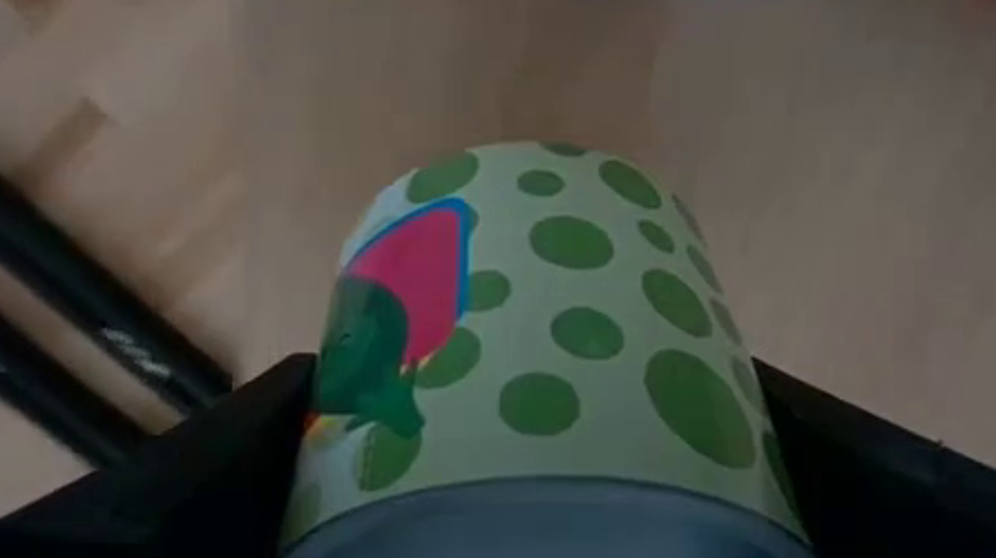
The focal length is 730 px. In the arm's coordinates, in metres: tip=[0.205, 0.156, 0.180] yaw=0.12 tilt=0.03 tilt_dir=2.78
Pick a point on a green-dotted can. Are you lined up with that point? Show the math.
Green-dotted can: at (601, 420)
Going straight down, the gripper lands at: (523, 285)
Error right in the picture ≈ 0.004 m
Error up in the picture ≈ 0.018 m, ignoring height (the point only appears below the landing spot because of the viewpoint)
Picture right, in the arm's axes = (cos(yaw), sin(yaw)) = (cos(0.12), sin(0.12)) = (0.993, 0.120)
Picture up, in the arm's axes = (-sin(yaw), cos(yaw)) = (-0.120, 0.993)
Move = error right × picture right + error up × picture up = 0.004 × (0.993, 0.120) + 0.018 × (-0.120, 0.993) = (0.002, 0.018) m
New position = tip + move = (0.205, 0.156) + (0.002, 0.018) = (0.207, 0.174) m
Distance to move = √(0.002² + 0.018²) = 0.018 m
Lined up (within 0.02 m)? 0.018 < 0.02, so yes
